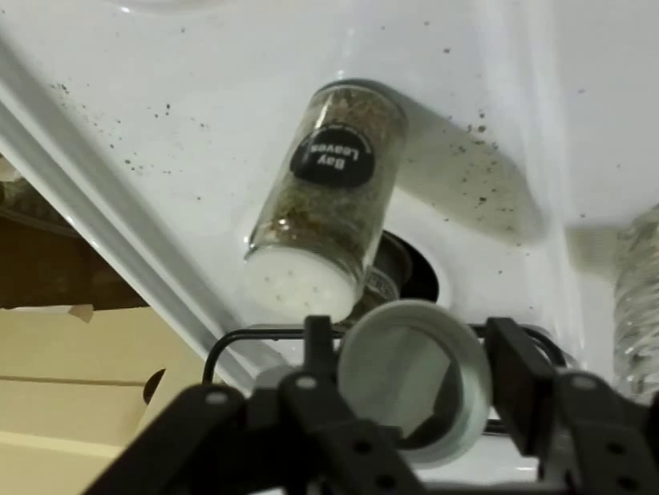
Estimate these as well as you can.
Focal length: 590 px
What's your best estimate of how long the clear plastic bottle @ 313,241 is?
93 mm
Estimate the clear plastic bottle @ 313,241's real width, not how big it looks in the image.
38 mm
